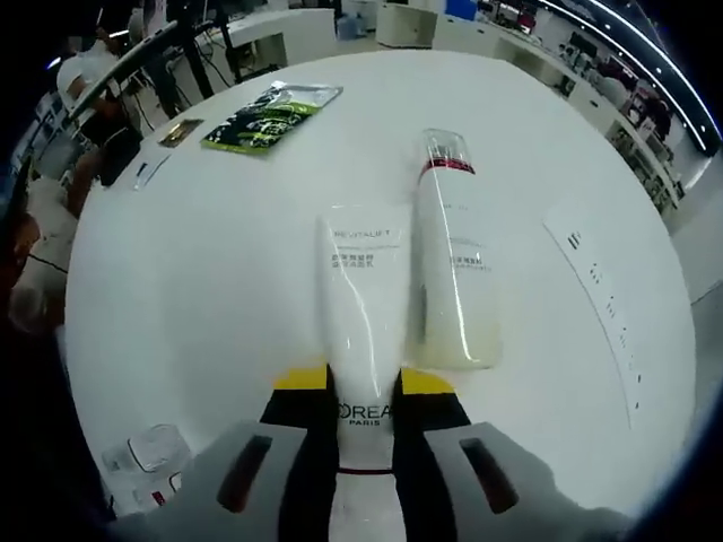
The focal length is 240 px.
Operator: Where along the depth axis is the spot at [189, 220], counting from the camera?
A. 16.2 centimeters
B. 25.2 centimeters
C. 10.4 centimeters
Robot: A
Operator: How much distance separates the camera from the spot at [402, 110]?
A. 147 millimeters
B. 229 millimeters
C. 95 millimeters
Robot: B
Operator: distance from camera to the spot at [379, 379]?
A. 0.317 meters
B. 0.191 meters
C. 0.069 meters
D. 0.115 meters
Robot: D
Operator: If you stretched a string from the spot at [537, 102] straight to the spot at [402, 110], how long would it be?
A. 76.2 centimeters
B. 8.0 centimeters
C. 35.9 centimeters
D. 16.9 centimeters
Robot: C
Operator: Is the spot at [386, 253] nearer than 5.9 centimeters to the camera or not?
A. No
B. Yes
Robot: A
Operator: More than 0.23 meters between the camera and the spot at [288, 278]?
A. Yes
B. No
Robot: B
